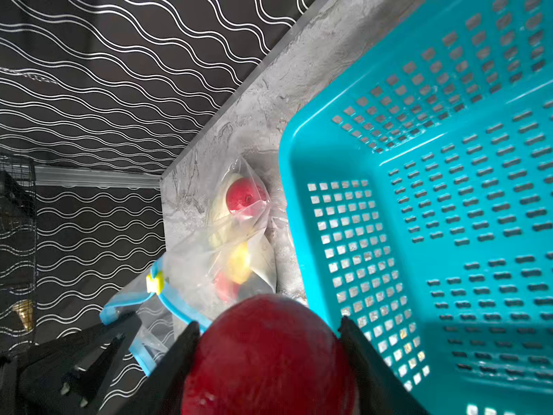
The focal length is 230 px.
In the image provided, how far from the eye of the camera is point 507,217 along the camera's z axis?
176 mm

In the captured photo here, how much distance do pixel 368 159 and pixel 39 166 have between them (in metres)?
0.773

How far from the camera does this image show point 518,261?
6.87 inches

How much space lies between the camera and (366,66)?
0.467 ft

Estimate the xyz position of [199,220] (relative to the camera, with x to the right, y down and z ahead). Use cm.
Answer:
(-17.6, 2.7, 52.9)

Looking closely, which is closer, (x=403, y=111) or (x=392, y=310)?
(x=403, y=111)

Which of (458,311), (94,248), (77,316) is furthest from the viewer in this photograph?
(94,248)

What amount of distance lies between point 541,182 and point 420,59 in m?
0.119

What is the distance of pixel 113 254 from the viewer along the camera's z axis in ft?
2.149

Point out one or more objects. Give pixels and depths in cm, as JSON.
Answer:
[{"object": "teal basket", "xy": [345, 222], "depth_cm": 20.8}, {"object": "red round fruit", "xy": [266, 362], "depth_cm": 6.8}]

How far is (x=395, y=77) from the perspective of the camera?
0.152 metres

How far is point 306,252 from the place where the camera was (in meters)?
0.182

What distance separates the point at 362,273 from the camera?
0.657ft

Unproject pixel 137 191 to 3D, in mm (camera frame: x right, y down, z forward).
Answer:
(-451, -50, 739)

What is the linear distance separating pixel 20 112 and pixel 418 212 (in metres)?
0.656

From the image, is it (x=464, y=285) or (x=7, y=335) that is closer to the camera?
(x=464, y=285)

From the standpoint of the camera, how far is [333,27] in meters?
0.275

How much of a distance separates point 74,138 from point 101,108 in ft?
0.438
